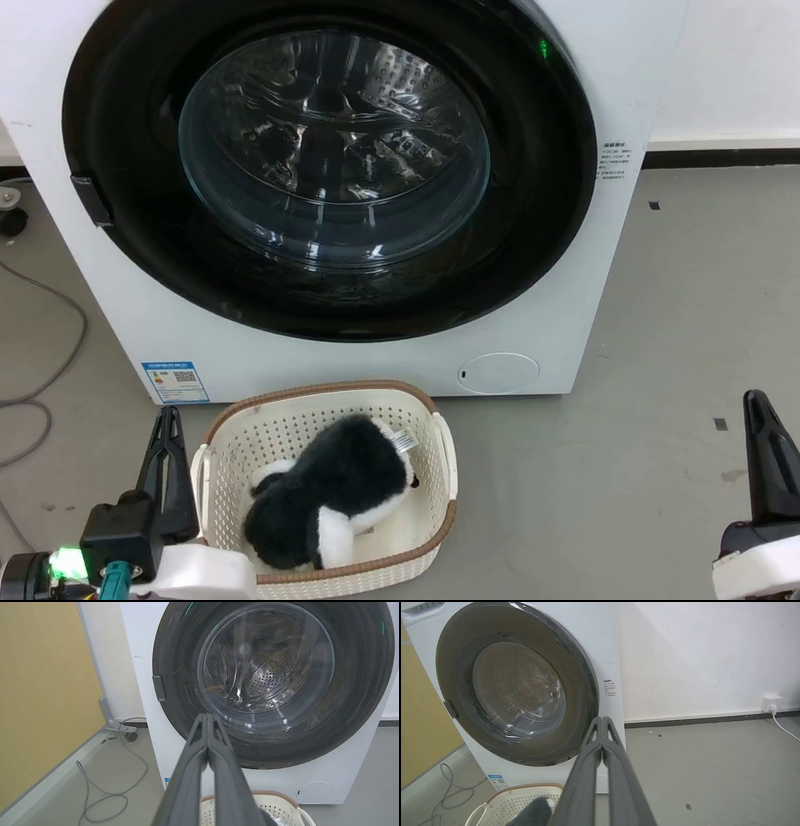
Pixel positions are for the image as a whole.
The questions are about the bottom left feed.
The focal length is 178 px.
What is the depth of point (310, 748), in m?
0.434
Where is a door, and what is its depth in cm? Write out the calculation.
Position in the image: (358, 690)
Endpoints: (154, 675), (390, 675)
Apparent span = 390 - 154 = 236 px
Real span ≈ 48.9 cm
Depth = focal length × real span / apparent span = 178 × 48.9 / 236 = 36.9 cm
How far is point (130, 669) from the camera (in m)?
1.010
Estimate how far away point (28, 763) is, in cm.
67.3
